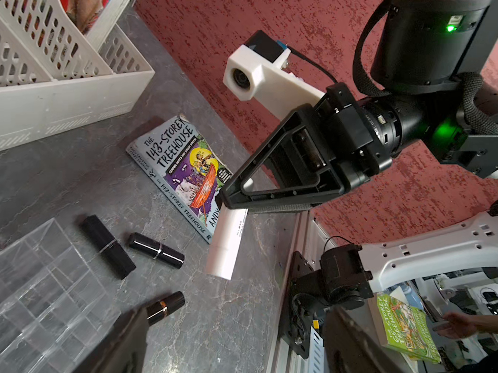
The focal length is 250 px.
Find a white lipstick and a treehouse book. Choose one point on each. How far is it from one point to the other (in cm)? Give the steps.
White lipstick: pixel (227, 242), depth: about 16.3 cm
Treehouse book: pixel (187, 166), depth: about 42.5 cm
Gap across the image: about 9.8 cm
Depth gap = 42.5 - 16.3 = 26.2 cm
Total distance = sqrt(gap across the image^2 + depth gap^2) = sqrt(9.8^2 + 26.2^2) = 28.0 cm
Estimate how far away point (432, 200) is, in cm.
65.7
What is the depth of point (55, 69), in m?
0.342
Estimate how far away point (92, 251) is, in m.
0.278
